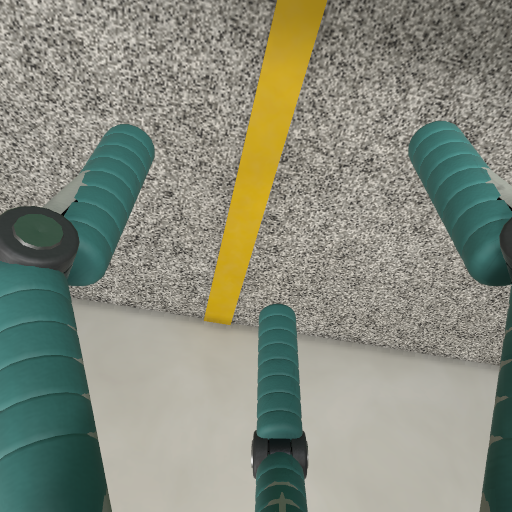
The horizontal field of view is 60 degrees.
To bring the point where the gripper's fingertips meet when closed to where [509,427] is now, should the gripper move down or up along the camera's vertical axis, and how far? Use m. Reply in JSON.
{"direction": "down", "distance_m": 0.032}

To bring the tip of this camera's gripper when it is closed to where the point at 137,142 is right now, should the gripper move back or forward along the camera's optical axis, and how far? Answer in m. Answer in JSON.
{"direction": "back", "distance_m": 0.019}

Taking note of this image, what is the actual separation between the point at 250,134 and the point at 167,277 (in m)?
0.599

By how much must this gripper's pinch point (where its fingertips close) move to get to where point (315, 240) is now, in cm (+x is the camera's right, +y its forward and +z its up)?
(17.6, 122.0, 3.9)

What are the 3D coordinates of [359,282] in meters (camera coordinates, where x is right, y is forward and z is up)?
(0.346, 1.470, -0.089)

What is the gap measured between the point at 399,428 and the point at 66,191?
1586 millimetres

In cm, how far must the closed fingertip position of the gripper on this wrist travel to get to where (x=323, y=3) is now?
93.7

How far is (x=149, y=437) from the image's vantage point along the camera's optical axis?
1264mm

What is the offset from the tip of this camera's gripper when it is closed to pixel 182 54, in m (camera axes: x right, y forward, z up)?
(-0.172, 0.858, 0.445)

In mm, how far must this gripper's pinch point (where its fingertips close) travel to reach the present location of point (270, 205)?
1143

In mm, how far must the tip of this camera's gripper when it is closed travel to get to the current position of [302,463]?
69

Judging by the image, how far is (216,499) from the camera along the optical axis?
1185 millimetres

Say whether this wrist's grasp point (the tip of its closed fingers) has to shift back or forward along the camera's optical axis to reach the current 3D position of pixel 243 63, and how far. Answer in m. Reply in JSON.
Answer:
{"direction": "forward", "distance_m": 0.868}

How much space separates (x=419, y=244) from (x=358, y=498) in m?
0.770

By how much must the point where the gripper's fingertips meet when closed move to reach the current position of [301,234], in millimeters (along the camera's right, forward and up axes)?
(131, 1205, 57)

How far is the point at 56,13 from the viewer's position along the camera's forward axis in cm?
93.6

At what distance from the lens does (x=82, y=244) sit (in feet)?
0.266

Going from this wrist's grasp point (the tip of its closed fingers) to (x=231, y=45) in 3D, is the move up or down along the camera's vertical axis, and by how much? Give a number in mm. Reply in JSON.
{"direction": "up", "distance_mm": 458}

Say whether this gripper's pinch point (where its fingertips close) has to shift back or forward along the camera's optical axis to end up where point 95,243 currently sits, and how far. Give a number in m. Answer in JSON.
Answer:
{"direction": "back", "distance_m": 0.047}

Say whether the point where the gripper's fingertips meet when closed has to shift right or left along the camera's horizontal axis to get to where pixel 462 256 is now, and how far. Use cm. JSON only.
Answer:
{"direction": "right", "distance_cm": 3.4}
